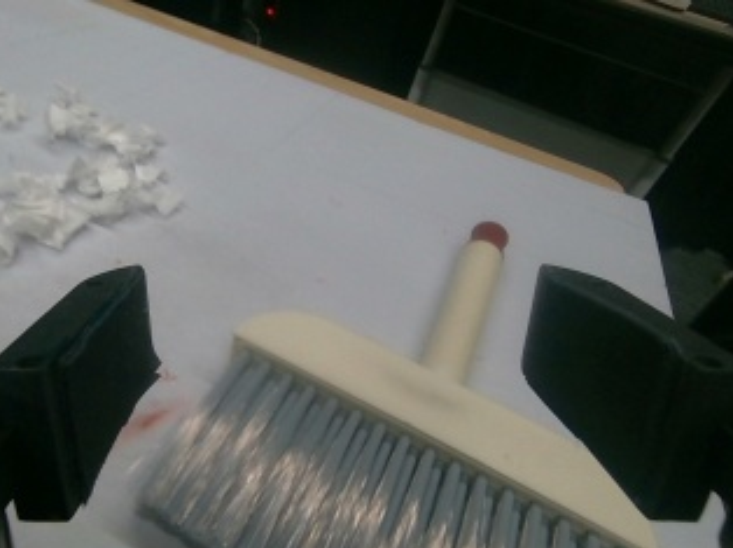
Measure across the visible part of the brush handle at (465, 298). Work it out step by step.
True span ≈ 2.1 cm
Opposite edges: (447, 292), (486, 305)
Span in the image = sqrt((486 - 447)^2 + (305 - 292)^2) = 41 px
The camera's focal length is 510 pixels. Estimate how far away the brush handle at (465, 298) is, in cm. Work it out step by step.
Depth = focal length * true span / span in the image = 510 * 2.1 / 41 = 26.1 cm
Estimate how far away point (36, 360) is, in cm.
6.6
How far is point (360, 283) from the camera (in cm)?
27.4
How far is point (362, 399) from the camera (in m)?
0.188
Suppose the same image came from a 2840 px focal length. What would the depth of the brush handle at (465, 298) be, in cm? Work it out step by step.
Depth = focal length * true span / span in the image = 2840 * 2.1 / 41 = 145.5 cm
